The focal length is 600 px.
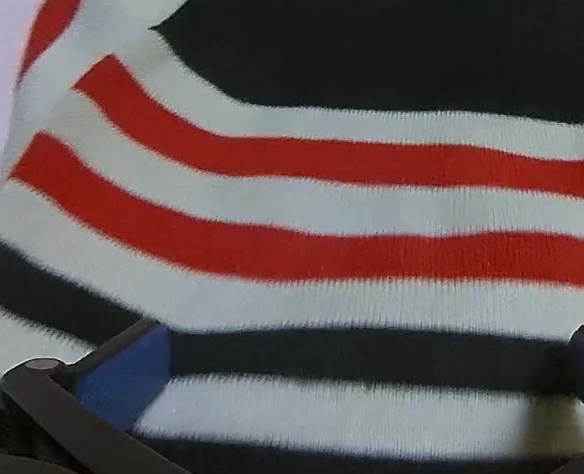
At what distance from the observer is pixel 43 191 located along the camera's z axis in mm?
172

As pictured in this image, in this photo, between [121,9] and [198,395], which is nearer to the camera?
[198,395]

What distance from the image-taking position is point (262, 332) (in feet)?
0.520

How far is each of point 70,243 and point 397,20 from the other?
6.17 inches

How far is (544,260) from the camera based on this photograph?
0.173m

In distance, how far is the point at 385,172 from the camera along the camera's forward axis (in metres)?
0.191

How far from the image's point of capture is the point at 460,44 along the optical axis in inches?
9.11

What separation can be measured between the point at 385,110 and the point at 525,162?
52mm

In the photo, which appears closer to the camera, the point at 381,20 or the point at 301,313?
the point at 301,313

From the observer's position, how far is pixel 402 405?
150mm

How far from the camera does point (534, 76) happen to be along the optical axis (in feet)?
0.730

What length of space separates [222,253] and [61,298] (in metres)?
0.047

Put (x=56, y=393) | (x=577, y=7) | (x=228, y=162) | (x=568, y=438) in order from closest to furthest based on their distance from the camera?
(x=56, y=393) → (x=568, y=438) → (x=228, y=162) → (x=577, y=7)

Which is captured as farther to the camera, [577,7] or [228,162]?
[577,7]

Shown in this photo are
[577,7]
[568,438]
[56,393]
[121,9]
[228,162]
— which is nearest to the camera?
[56,393]

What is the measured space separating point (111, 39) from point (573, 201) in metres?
0.174

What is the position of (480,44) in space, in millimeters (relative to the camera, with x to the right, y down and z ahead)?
(77, -79, 232)

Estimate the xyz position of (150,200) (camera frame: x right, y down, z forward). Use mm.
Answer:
(-42, -10, 178)

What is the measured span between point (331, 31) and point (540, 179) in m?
0.100

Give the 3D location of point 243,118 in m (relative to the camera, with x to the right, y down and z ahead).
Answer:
(-0.017, -0.039, 0.200)

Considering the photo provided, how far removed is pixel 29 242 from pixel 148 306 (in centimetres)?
4.1

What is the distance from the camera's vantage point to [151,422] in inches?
5.62

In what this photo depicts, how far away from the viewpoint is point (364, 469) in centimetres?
14.0
